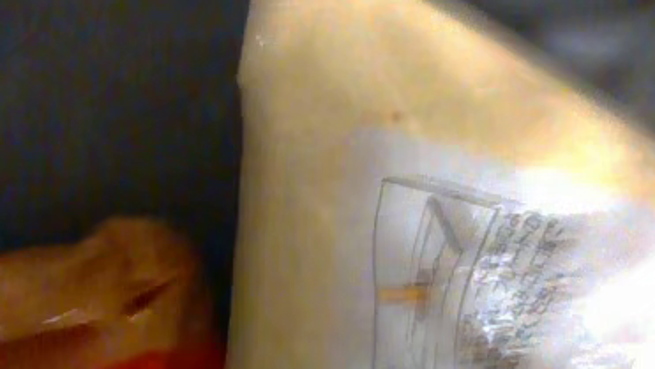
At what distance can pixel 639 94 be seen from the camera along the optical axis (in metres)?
0.131

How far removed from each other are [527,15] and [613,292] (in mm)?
62

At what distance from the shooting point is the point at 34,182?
0.381 ft

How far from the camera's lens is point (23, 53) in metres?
0.115

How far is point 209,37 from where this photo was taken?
119 millimetres

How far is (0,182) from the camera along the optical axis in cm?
11.5

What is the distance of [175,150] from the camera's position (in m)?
0.118

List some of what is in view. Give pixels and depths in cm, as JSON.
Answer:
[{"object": "pale yellow packet", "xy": [452, 237], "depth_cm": 9.0}]

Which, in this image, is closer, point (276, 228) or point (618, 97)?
point (276, 228)

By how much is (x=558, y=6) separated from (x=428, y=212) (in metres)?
0.066

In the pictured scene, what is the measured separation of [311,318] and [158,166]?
0.050 m

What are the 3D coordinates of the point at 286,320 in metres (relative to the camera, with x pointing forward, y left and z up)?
(0.088, 0.006, -0.021)

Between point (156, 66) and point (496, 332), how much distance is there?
8.2cm

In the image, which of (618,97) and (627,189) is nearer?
(627,189)

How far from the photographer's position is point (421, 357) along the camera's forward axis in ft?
0.292

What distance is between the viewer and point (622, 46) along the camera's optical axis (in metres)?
0.128

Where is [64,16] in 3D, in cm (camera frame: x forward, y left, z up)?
(11.5, 5.1, 3.2)
